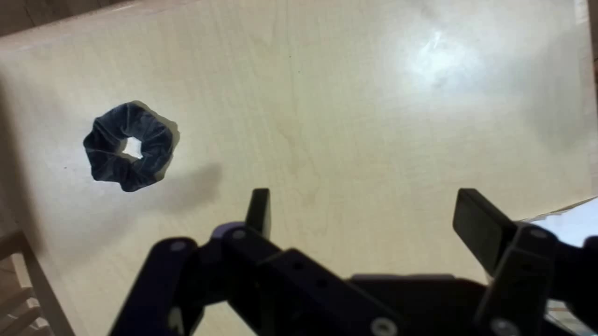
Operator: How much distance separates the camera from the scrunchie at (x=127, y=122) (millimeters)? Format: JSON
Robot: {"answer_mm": 397}
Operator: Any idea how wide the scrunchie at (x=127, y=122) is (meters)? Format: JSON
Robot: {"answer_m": 0.091}
